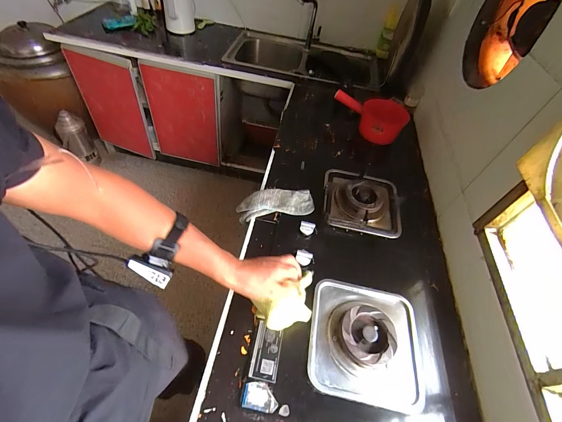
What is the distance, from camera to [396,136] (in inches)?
39.69

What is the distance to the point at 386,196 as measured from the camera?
2.798ft

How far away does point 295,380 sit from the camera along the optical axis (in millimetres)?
547

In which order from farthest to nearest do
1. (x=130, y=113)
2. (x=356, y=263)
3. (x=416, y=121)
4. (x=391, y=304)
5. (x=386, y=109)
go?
(x=130, y=113) → (x=416, y=121) → (x=386, y=109) → (x=356, y=263) → (x=391, y=304)

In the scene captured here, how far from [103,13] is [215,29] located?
1.875ft

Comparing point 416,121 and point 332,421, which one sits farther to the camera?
point 416,121

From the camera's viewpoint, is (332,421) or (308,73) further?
(308,73)

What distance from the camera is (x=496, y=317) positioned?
644 mm

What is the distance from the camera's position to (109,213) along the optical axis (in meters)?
0.370

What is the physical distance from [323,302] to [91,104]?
168.5cm

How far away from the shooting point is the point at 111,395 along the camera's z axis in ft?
1.058

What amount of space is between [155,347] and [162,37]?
152.4 cm

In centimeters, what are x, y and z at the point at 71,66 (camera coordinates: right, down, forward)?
(-109.0, -75.1, 141.6)

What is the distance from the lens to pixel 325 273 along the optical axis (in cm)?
70.0

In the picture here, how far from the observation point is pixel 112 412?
1.069 feet

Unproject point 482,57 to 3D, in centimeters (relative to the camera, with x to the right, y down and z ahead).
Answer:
(63.1, -48.3, 88.5)

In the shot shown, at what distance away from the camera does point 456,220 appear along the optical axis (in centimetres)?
79.0

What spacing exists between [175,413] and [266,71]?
1.458 metres

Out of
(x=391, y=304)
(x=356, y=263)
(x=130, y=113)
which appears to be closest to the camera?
(x=391, y=304)

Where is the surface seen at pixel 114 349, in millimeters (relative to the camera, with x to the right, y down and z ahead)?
(-207, 172, 347)

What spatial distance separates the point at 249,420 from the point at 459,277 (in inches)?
23.39

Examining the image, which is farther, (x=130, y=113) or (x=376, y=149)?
(x=130, y=113)

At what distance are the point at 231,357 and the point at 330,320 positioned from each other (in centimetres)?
22.2
